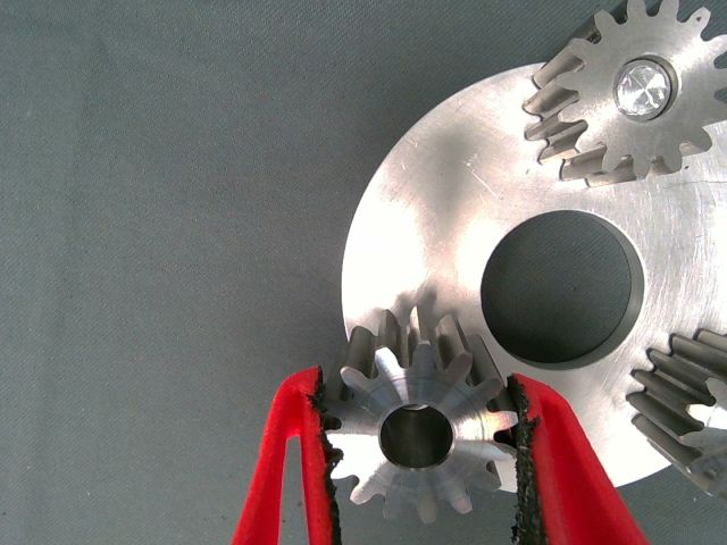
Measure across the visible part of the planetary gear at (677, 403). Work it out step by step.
Physical span ≈ 3.7 cm
Edges: (677, 335), (677, 468)
Span in pixels = 468 − 335 = 133 px
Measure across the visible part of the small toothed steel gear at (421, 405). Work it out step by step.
Physical span ≈ 4.1 cm
Edges: (419, 324), (424, 521)
Span in pixels = √((424 − 419)² + (521 − 324)²) = 197 px
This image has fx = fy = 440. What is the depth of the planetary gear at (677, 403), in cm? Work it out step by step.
Distance = focal length × physical span / span in pixels = 440 × 3.7 / 133 = 12.2 cm
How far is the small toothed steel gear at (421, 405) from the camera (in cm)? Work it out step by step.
Distance = focal length × physical span / span in pixels = 440 × 4.1 / 197 = 9.2 cm
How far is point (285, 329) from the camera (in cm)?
14.4
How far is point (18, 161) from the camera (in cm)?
13.9
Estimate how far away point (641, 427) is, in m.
0.13
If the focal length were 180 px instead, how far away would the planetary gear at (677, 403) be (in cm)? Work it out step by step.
Distance = focal length × physical span / span in pixels = 180 × 3.7 / 133 = 5.0 cm
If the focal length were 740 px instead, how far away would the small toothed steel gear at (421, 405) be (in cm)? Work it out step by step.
Distance = focal length × physical span / span in pixels = 740 × 4.1 / 197 = 15.4 cm
